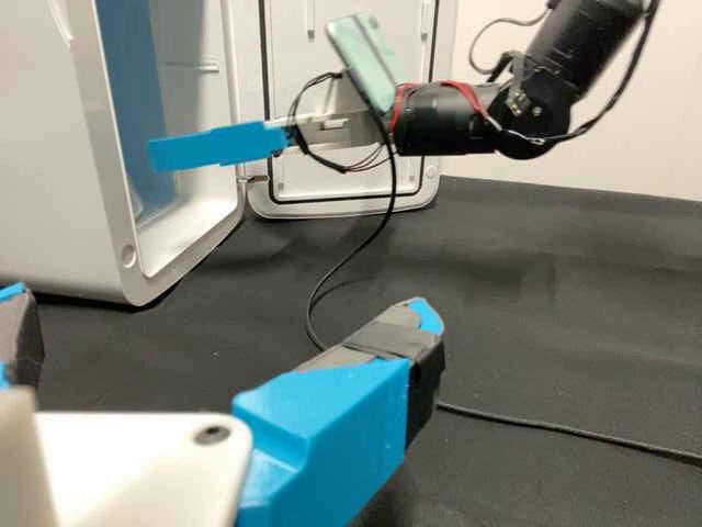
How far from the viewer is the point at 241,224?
0.63m

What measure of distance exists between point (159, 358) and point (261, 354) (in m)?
0.07

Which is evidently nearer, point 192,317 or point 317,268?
point 192,317

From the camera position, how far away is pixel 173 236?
524mm

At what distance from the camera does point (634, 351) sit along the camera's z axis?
15.48 inches

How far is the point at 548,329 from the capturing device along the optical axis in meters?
0.42

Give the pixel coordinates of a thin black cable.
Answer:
(547, 426)

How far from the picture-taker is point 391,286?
0.48 m

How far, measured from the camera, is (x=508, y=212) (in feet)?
2.26

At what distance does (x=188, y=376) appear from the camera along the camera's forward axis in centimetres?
35.1

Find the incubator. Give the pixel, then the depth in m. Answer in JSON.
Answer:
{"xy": [66, 143], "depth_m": 0.350}

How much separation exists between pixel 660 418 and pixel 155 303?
400 mm

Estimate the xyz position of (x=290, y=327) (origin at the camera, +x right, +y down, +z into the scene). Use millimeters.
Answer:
(-49, 53, 411)

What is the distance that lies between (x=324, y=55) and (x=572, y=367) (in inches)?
17.00

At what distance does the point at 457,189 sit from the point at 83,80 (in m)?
0.57

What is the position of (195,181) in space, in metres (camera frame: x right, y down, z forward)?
(-0.191, -0.105, 0.617)

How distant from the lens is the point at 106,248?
1.256 ft

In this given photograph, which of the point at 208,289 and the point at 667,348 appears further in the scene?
the point at 208,289

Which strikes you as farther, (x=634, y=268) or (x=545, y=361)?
(x=634, y=268)
